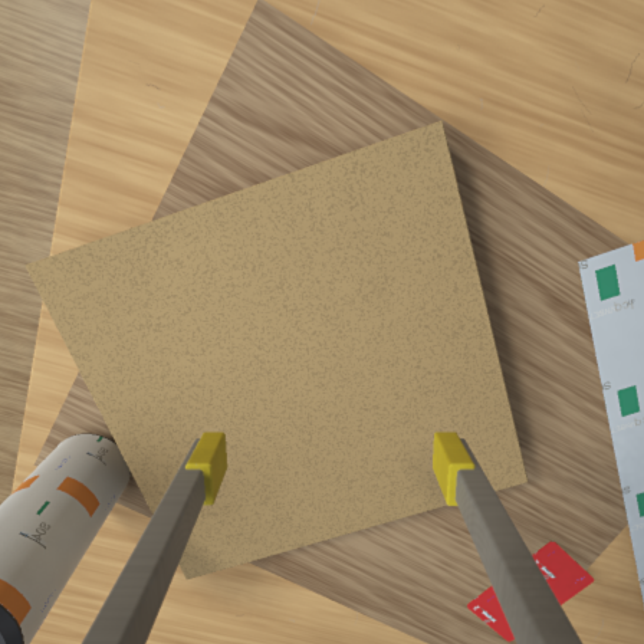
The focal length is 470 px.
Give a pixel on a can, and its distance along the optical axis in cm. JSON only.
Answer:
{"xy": [16, 565], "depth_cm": 21.4}

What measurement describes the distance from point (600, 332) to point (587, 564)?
0.19 m

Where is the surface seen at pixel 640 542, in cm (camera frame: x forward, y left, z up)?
(35.5, -23.9, -16.6)

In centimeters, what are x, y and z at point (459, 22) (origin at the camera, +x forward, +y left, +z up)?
(25.6, -7.5, 16.4)

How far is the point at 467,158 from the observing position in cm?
27.4

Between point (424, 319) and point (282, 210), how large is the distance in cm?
9.9

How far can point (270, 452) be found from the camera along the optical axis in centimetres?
28.8

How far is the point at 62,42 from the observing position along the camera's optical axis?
0.93 metres

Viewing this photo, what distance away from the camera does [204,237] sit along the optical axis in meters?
0.25

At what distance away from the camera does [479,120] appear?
271 millimetres

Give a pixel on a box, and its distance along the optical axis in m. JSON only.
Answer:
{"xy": [295, 347], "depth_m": 0.269}

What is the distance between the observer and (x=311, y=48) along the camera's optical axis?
256 mm

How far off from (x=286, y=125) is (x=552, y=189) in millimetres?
163

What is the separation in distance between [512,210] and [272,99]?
155mm

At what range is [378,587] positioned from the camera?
0.36 meters

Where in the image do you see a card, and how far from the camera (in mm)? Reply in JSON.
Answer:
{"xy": [555, 571], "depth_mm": 360}

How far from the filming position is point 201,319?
0.26 metres
